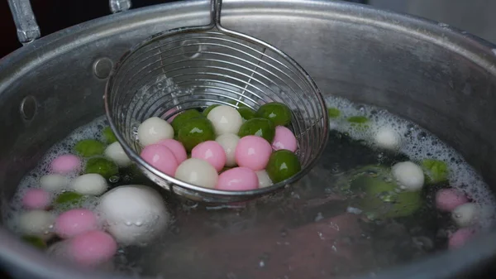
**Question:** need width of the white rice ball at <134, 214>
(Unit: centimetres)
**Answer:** 3.9cm.

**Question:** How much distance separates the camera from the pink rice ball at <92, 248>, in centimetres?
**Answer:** 41.1cm.

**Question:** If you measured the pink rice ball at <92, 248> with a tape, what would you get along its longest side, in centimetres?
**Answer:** 2.6cm.

